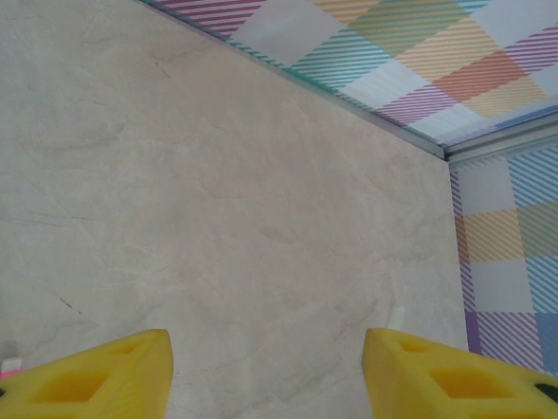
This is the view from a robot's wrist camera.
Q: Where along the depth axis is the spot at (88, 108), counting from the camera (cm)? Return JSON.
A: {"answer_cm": 27.2}
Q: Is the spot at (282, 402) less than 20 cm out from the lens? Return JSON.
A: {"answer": false}
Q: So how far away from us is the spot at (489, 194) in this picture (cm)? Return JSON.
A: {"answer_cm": 68.9}
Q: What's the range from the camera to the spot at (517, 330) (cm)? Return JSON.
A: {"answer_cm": 62.5}
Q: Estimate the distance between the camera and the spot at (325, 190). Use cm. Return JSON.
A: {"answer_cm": 43.8}
